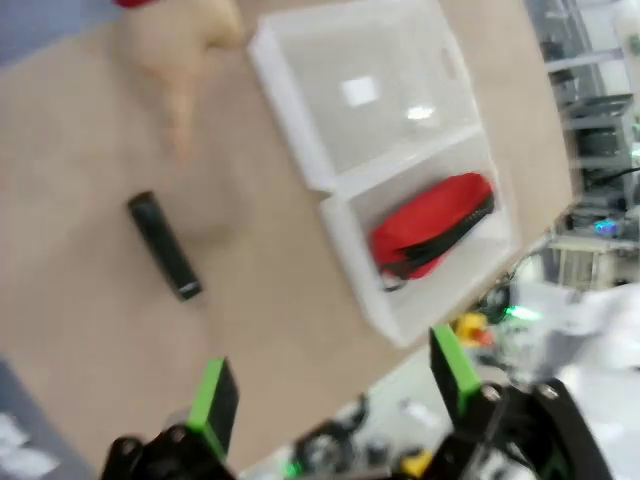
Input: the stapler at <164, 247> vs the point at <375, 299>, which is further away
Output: point at <375, 299>
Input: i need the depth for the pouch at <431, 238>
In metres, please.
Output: 0.429
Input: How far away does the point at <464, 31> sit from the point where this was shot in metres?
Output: 0.568
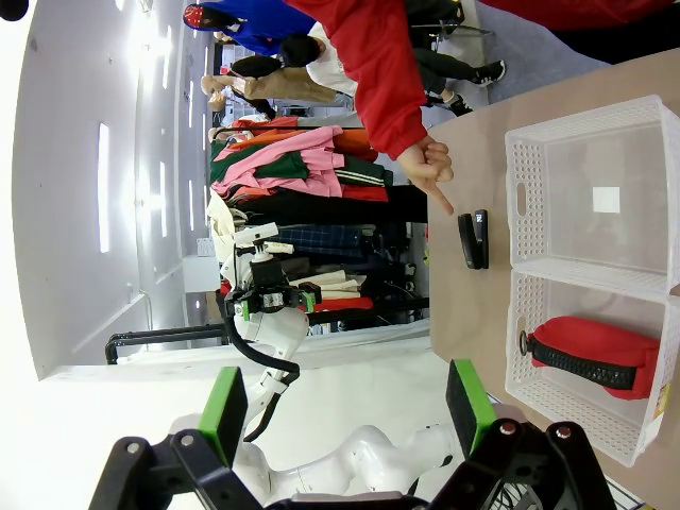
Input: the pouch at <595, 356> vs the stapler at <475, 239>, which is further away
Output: stapler
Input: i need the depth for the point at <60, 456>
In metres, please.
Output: 1.182
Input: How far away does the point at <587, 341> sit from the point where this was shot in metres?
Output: 0.423
